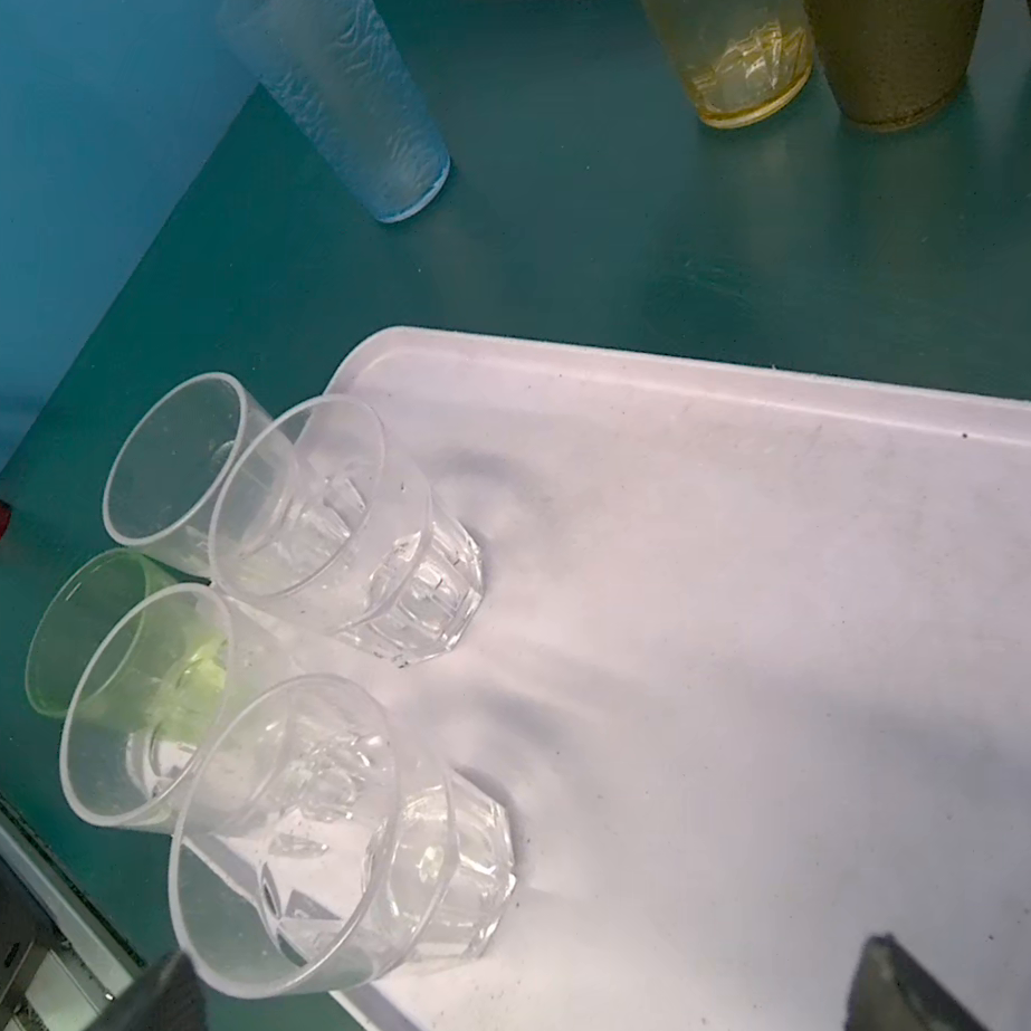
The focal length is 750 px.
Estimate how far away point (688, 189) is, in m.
0.387
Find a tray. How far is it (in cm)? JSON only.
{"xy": [788, 683], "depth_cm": 25.5}
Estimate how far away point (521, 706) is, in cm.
30.0
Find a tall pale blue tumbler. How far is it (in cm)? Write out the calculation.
Location: (304, 27)
Edge pixels: (281, 108), (397, 49)
Apparent size = sqrt((397 - 281)^2 + (108 - 49)^2) = 130 px
Physical size ≈ 7.4 cm
Distance = focal length * physical size / apparent size = 750 * 7.4 / 130 = 42.7 cm
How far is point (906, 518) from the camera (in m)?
0.260
